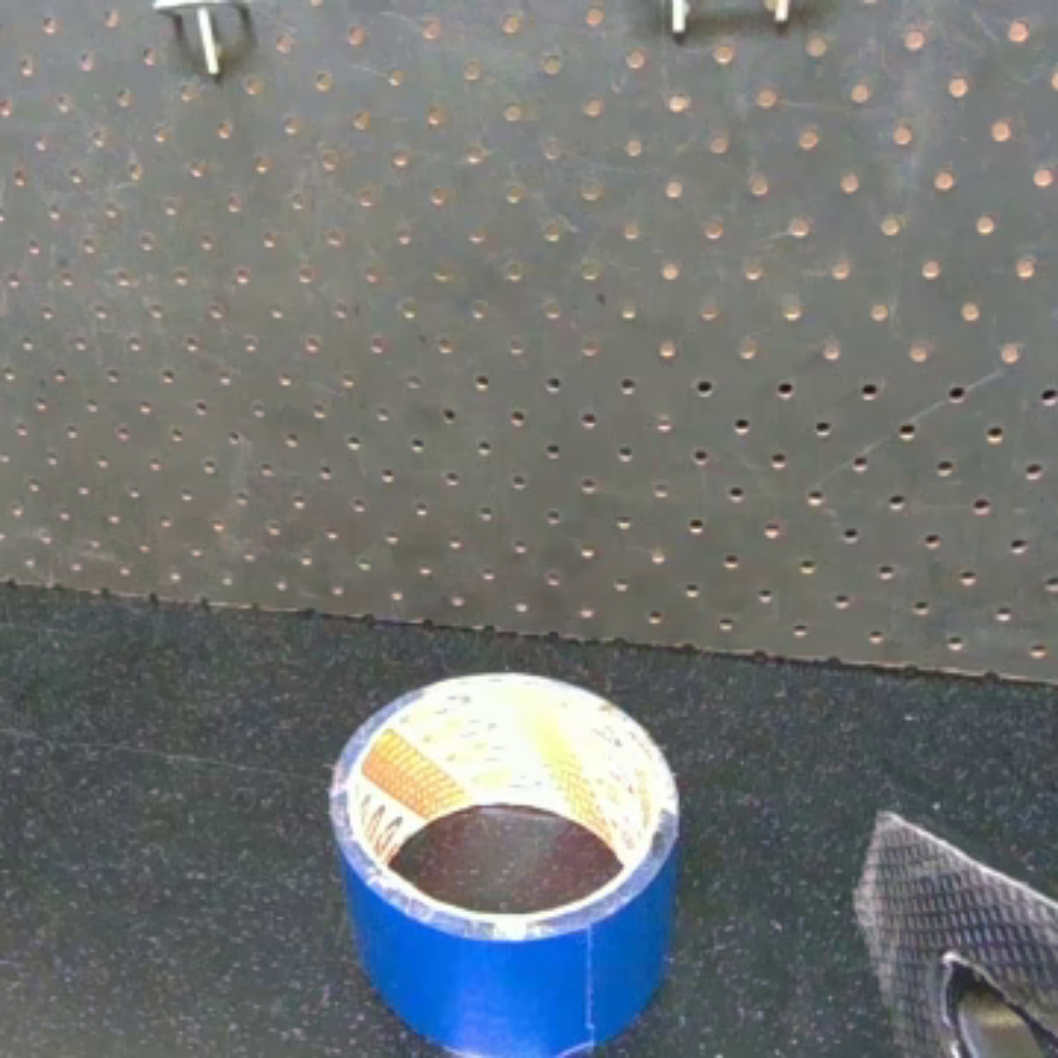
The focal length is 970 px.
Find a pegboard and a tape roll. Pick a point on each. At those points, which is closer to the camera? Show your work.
Pegboard: at (792, 339), depth ≈ 32.0 cm
Tape roll: at (506, 983), depth ≈ 22.3 cm
Depths: 22.3 < 32.0
Closer to the camera: tape roll
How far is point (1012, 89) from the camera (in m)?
0.28
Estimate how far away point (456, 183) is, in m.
0.33
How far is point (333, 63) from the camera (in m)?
0.33
